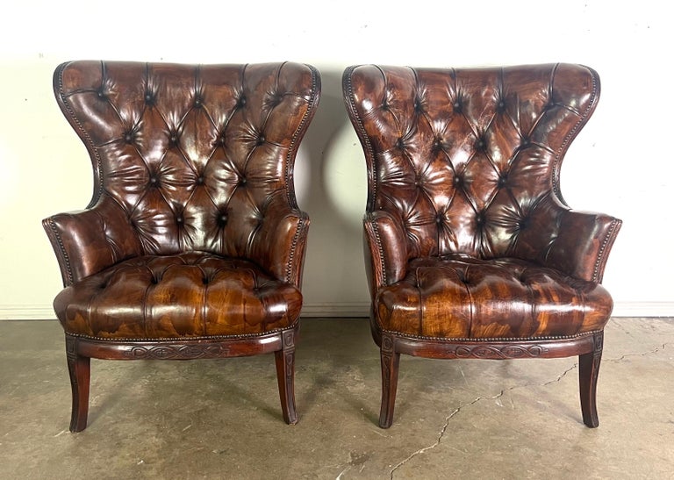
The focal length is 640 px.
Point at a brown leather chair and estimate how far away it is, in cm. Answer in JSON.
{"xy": [182, 214], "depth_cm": 204.3}
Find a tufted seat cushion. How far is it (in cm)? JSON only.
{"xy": [178, 299], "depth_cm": 164.1}
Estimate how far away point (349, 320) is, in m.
2.481
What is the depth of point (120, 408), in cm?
187.7
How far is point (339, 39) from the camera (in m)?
2.253
